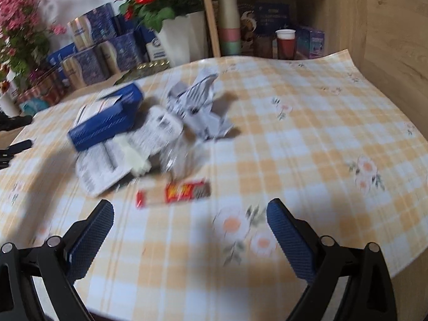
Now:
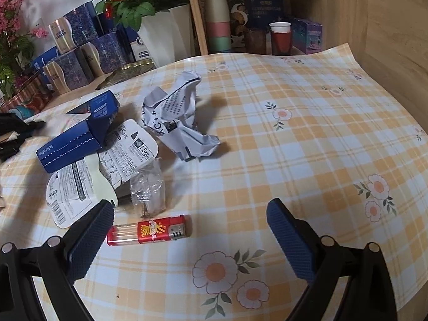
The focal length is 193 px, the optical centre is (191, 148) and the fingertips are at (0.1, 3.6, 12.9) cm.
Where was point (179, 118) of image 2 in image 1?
[200, 105]
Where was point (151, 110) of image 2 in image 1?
[176, 99]
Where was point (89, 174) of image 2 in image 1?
[120, 149]
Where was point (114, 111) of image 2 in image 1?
[140, 100]
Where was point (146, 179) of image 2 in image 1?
[174, 149]
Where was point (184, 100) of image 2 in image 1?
[204, 91]
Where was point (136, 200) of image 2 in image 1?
[165, 167]
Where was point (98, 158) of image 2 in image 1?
[128, 136]
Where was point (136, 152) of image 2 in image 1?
[163, 130]
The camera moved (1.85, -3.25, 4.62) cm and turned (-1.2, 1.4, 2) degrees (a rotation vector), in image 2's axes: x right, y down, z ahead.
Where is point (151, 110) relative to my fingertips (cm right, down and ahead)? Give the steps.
In image 1: (176, 99)
Lens distortion: small
Without the rotation = (176, 99) rotated by (1.2, -1.4, -2) degrees = (169, 95)
Parallax in x = 169 - 151 = 18 px
Pixels from centre = 169 - 191 = -22 px
Depth = (focal length · move right - pixels from centre · move ahead) / parallax = (193 · 1.85 - (-22) · 4.62) / 18 = (357.05 - (-101.64)) / 18 = 458.69 / 18 = 25.5 cm
Right of the camera ≈ -5.3 cm
Down from the camera ≈ -5.2 cm
Offset = (right, down, depth) - fingertips = (-5.3, -5.2, 25.5) - (0.1, 3.6, 12.9) = (-5.4, -8.8, 12.6) cm
Would closing now pinch that exact spot? no
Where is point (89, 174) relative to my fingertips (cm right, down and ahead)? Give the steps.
In image 1: (120, 149)
Lens distortion: too large to triangulate
Estimated depth ≈ 21.5 cm
Right of the camera ≈ -12.7 cm
Down from the camera ≈ 3.3 cm
Offset = (right, down, depth) - fingertips = (-12.7, 3.3, 21.5) - (0.1, 3.6, 12.9) = (-12.8, -0.3, 8.6) cm
Would closing now pinch that exact spot? no
